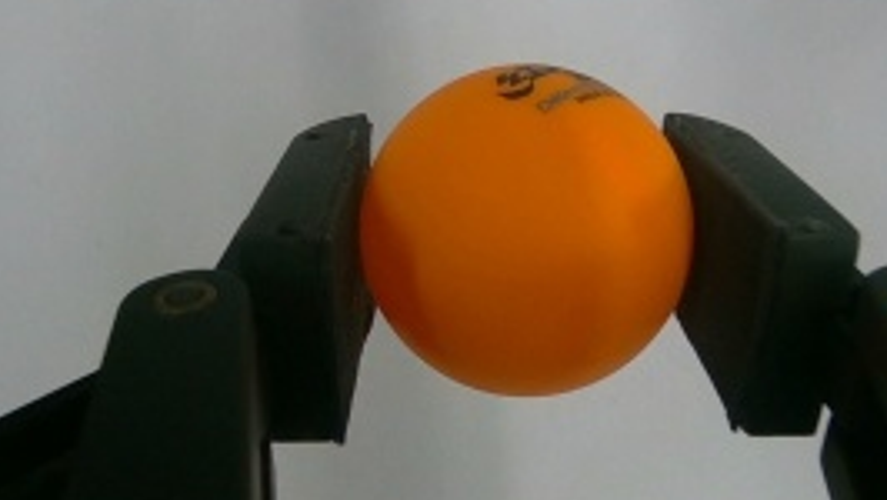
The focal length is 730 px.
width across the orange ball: 4.2 centimetres
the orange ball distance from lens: 8.5 centimetres
